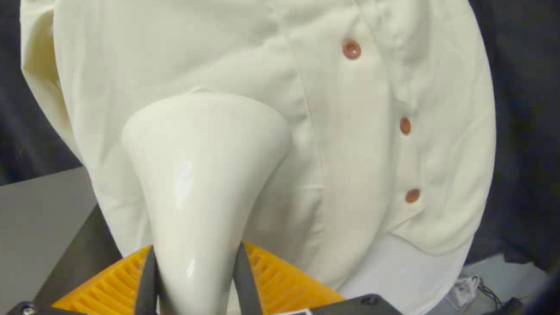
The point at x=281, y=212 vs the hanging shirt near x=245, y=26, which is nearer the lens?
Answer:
hanging shirt near x=245, y=26
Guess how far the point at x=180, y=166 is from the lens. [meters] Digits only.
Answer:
0.132
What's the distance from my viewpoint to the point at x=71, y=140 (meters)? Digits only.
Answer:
0.174
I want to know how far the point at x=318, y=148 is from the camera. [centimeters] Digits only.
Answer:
20.9
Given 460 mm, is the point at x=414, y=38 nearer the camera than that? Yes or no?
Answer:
Yes
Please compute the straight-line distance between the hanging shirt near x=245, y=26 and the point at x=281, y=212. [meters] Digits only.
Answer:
0.158
